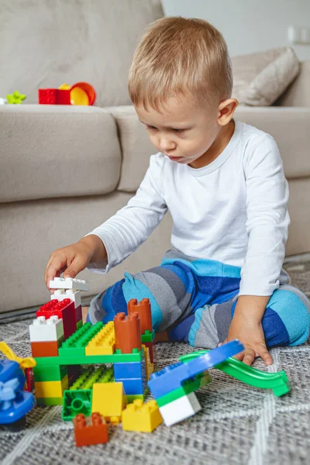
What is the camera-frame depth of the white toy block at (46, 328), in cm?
61.4
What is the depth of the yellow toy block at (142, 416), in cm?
55.5
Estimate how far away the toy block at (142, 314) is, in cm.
69.6
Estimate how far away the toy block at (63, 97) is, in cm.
131.2
